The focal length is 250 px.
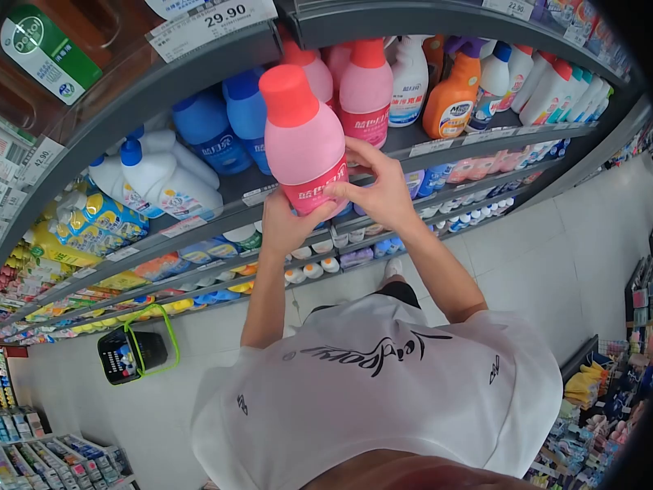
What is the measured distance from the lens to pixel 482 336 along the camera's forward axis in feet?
0.835

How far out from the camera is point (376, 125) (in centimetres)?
37.5

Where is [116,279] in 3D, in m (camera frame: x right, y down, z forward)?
(-0.718, 0.119, 0.634)

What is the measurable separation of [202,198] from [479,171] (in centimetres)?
83.0

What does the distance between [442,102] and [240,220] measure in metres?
0.461

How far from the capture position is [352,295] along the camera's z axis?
145.8cm

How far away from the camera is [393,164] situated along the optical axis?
0.927 feet

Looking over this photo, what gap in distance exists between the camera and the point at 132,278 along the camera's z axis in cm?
67.8

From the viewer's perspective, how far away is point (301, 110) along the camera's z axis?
0.180m

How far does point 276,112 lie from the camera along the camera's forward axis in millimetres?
185

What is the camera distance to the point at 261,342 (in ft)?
1.405

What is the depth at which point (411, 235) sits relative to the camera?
0.316m

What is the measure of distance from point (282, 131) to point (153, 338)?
212.6cm

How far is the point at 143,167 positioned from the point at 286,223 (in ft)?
0.720

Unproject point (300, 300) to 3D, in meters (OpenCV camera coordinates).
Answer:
(-0.157, 0.350, 1.545)

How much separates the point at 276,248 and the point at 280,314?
0.515 feet

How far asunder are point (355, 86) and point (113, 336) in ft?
6.784

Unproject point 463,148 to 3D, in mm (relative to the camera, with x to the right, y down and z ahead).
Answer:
(371, -253, 562)
